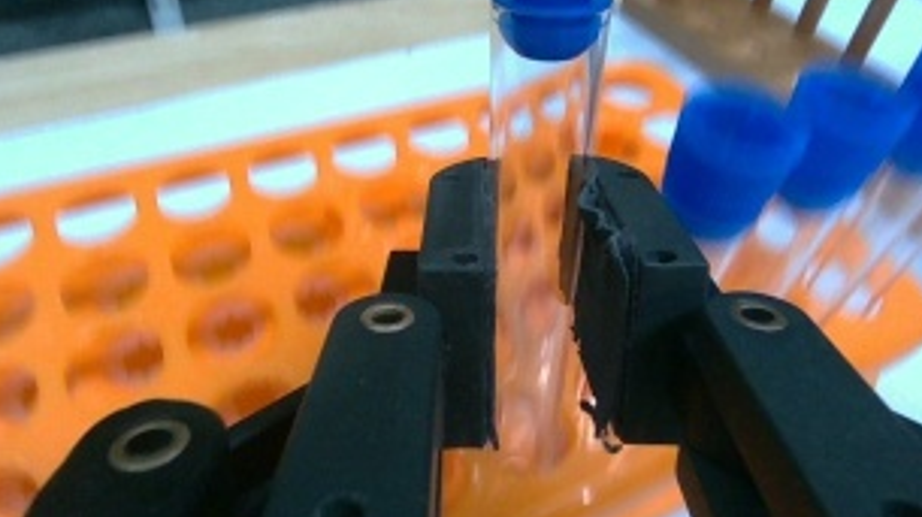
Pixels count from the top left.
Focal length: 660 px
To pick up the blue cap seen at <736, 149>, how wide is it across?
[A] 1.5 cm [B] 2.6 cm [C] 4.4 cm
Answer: [A]
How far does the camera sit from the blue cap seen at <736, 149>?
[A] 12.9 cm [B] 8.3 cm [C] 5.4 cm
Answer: [B]
